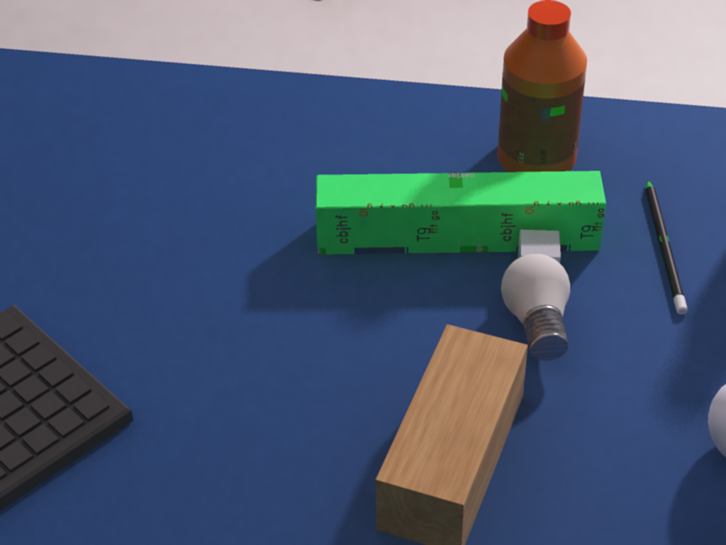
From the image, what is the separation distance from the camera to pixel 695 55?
7.326 feet

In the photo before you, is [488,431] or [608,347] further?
[608,347]

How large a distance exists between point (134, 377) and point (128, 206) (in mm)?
169

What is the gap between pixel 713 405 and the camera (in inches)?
34.54

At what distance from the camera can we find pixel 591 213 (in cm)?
100.4

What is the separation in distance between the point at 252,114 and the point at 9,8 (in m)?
1.329

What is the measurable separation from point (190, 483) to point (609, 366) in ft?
0.919

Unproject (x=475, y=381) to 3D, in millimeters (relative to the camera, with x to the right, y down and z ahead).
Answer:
(67, 65, 880)

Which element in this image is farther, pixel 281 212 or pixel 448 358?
pixel 281 212

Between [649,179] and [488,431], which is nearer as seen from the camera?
[488,431]

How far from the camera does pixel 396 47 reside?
2260 mm

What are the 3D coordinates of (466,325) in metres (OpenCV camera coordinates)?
(0.069, 0.035, 0.980)

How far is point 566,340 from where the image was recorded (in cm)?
92.9

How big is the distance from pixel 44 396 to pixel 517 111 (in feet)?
1.271

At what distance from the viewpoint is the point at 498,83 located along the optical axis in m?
2.190

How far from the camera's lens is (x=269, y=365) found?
3.137 ft

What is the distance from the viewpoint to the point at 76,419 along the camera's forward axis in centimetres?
90.3
